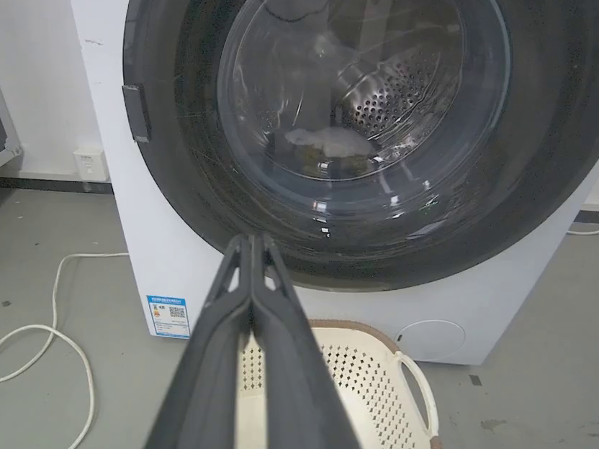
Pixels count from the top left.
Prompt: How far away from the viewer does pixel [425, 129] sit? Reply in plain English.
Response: The distance between the lens and pixel [425, 129] is 17.7 in.

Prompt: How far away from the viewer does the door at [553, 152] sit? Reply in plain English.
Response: The distance between the lens and the door at [553, 152] is 15.0 in.

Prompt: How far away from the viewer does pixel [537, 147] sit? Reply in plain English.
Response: The distance between the lens and pixel [537, 147] is 15.1 in.

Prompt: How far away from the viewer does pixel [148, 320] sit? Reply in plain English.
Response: The distance between the lens and pixel [148, 320] is 24.4 in.

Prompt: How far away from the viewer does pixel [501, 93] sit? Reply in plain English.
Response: The distance between the lens and pixel [501, 93] is 15.6 in.

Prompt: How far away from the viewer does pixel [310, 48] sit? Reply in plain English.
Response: The distance between the lens and pixel [310, 48] is 15.6 in.

